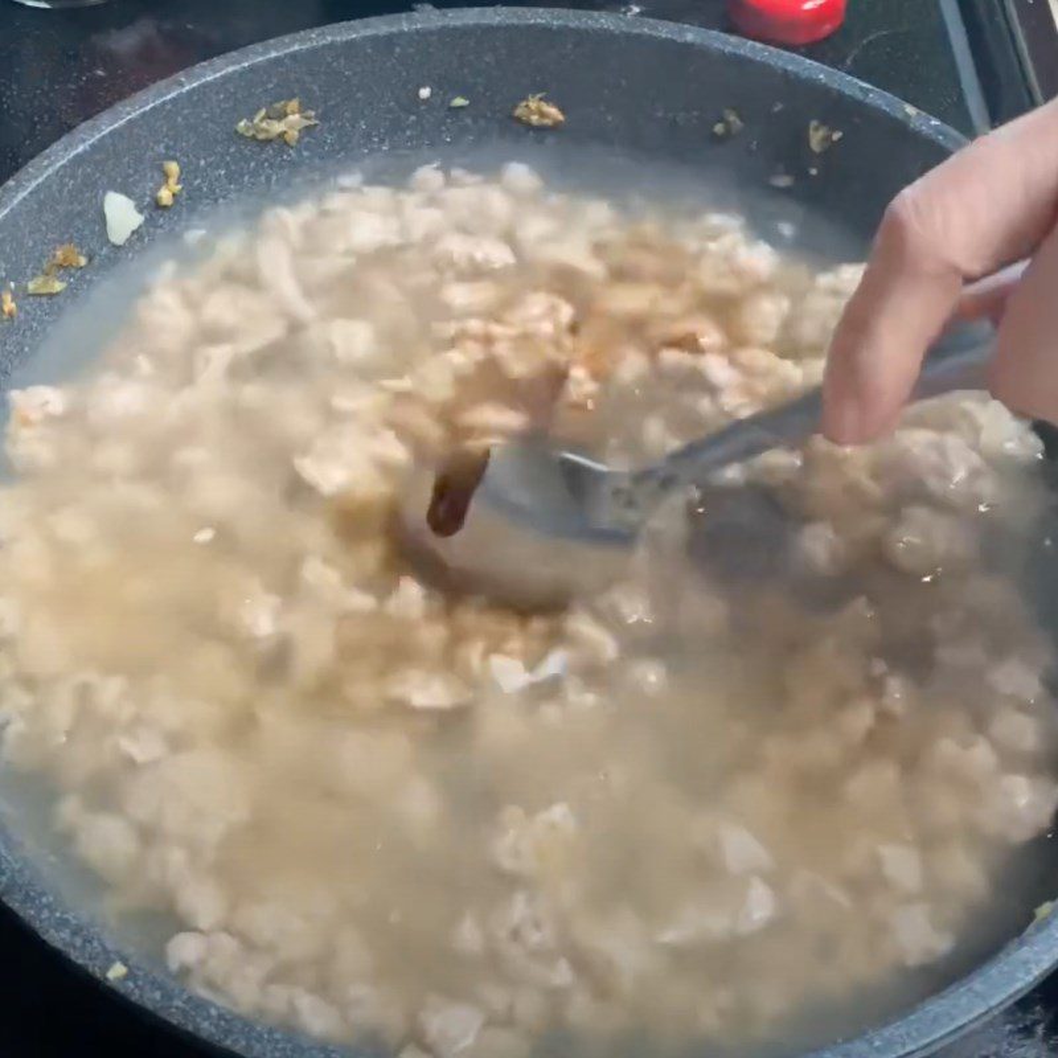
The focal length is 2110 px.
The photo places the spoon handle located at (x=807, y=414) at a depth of 45.8 centimeters.
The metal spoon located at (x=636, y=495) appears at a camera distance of 49.4 centimeters.
